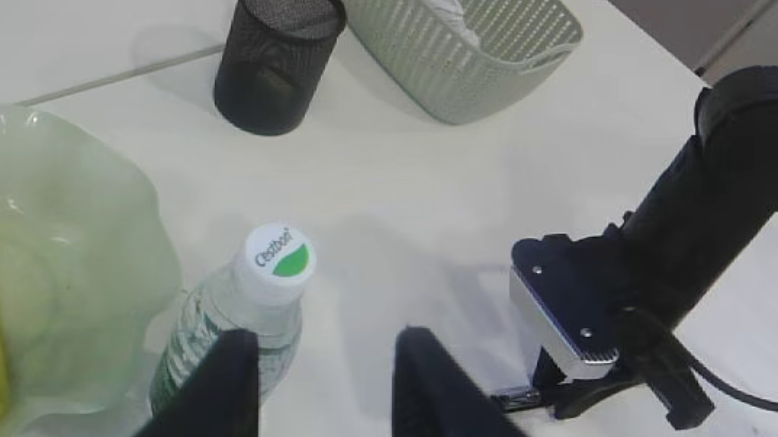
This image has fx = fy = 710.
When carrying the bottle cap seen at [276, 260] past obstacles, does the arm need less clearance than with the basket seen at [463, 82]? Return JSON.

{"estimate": "yes"}

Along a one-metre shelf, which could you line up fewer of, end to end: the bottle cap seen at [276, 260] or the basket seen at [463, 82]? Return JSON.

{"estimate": "the basket"}

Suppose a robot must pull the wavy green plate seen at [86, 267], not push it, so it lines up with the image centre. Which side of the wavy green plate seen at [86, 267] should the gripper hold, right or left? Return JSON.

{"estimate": "right"}

